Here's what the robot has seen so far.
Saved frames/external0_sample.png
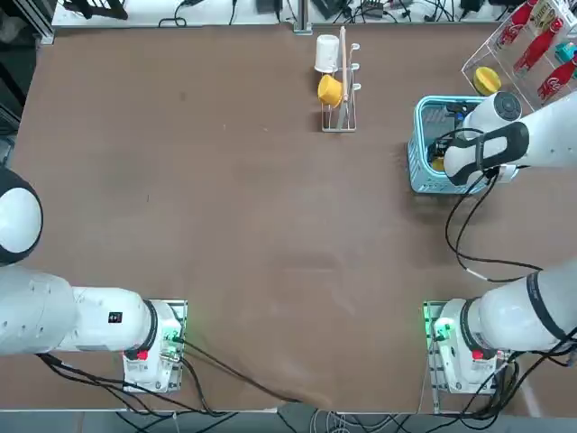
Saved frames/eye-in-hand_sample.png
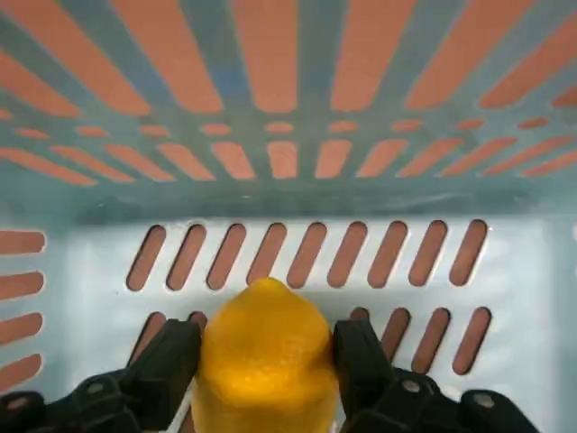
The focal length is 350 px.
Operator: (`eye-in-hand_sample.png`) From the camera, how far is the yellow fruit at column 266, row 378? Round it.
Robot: I'd say 12 cm.
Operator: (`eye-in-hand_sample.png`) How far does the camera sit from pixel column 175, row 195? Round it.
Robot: Around 19 cm.
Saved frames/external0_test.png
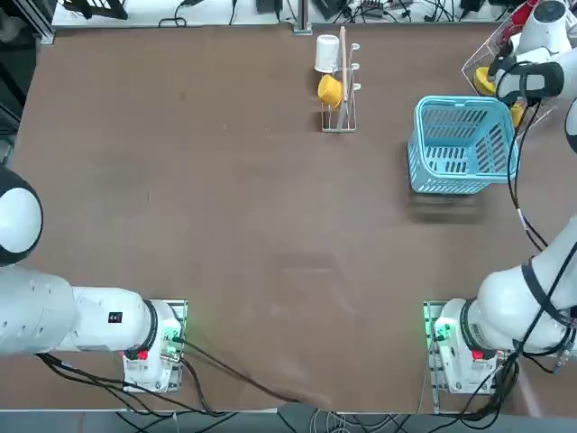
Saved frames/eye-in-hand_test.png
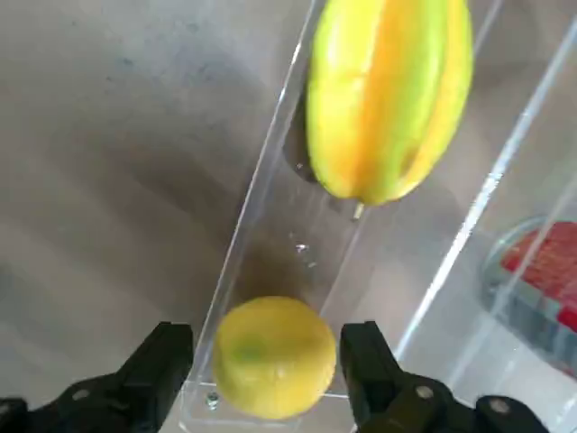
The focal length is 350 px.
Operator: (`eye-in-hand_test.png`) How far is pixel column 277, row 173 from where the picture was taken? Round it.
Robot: Close to 19 cm.
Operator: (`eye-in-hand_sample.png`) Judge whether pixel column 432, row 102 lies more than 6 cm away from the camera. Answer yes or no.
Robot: Yes
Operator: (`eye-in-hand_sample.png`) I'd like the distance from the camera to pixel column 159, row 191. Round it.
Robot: It's 18 cm away.
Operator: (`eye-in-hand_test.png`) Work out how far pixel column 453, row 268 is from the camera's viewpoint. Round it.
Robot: 25 cm or so.
